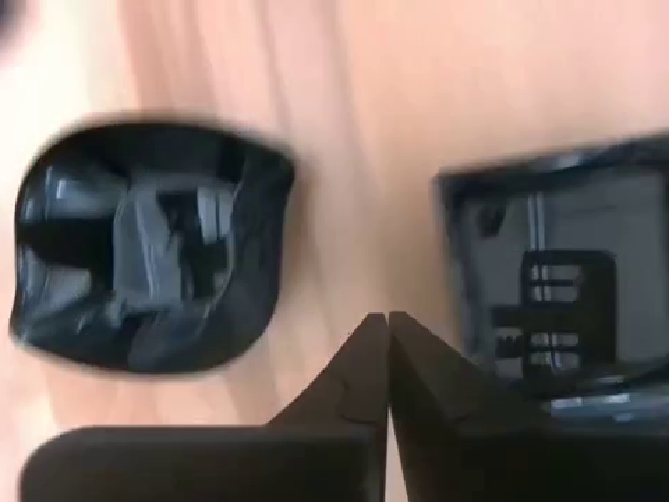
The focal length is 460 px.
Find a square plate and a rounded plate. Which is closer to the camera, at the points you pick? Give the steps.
Square plate: at (602, 272), depth ~ 10.1 cm
Rounded plate: at (149, 250), depth ~ 14.1 cm
Comparison: 10.1 < 14.1
Answer: square plate
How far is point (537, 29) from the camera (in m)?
0.109
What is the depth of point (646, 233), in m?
0.099
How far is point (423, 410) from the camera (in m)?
0.074
